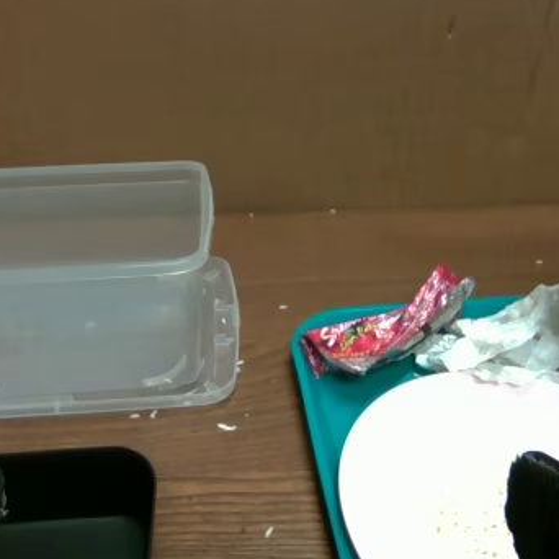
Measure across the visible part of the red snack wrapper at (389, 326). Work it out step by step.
Real size ≈ 13.4 cm
Edges: (311, 367), (473, 284)
Size in the image = √((473 − 311)² + (367 − 284)²) = 182 px
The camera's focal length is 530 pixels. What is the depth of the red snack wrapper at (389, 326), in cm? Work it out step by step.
Depth = focal length × real size / size in the image = 530 × 13.4 / 182 = 39.0 cm
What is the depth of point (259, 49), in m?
0.529
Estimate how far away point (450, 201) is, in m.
0.627
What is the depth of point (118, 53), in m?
0.524
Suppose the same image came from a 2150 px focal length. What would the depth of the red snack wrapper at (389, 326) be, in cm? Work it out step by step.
Depth = focal length × real size / size in the image = 2150 × 13.4 / 182 = 158.3 cm
